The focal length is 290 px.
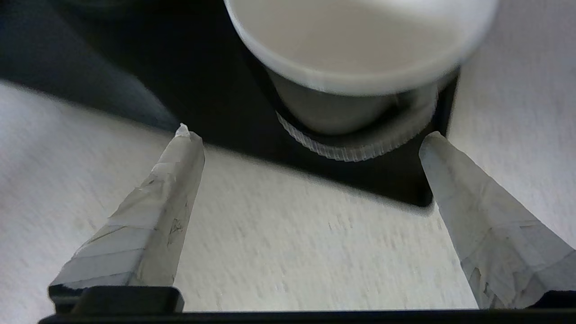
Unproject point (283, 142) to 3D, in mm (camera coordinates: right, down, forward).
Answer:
(-5, -13, 192)

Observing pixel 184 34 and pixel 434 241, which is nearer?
pixel 434 241

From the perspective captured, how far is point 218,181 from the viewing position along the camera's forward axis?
0.190 meters

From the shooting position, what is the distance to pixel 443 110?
180 millimetres

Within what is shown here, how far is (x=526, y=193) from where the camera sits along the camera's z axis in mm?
169

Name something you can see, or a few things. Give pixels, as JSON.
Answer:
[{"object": "small ribbed saucer", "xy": [355, 148]}]

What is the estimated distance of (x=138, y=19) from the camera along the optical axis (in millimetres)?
224

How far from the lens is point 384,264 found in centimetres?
16.8

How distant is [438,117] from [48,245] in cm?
26.8

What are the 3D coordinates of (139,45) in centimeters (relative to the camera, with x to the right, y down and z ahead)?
(-11.6, -9.0, 22.0)

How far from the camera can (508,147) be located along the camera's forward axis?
0.176m

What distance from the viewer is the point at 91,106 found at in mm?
211

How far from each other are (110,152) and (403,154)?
0.198 m

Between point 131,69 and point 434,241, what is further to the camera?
point 131,69

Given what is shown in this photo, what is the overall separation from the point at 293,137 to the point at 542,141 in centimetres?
15.2

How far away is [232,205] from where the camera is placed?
18.5 centimetres

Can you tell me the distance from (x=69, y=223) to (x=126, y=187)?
0.148ft
